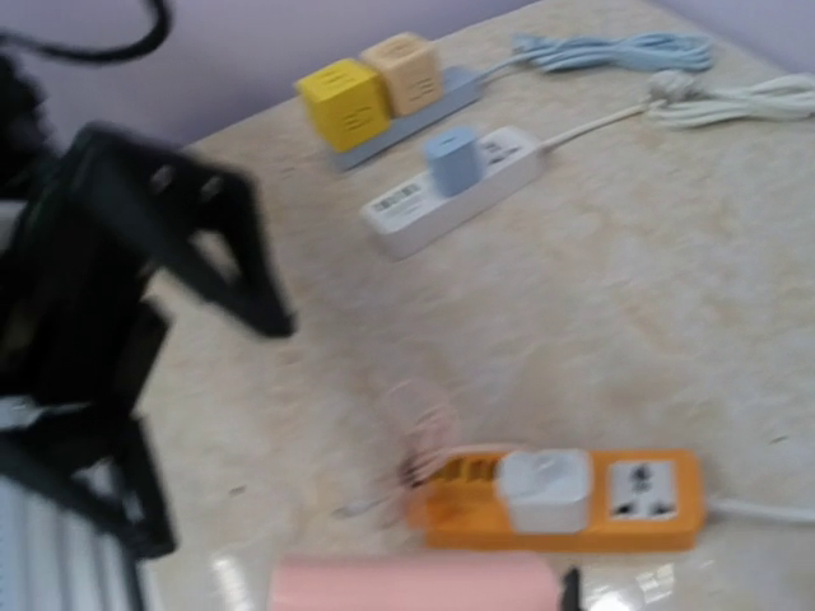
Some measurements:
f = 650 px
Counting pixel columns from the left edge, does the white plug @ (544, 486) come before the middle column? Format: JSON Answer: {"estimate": "no"}
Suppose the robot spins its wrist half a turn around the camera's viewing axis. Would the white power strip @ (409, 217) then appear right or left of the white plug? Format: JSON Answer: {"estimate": "right"}
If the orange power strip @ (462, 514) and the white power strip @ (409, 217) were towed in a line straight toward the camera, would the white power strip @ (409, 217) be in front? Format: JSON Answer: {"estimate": "no"}
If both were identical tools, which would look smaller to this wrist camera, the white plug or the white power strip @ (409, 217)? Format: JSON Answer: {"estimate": "the white power strip"}
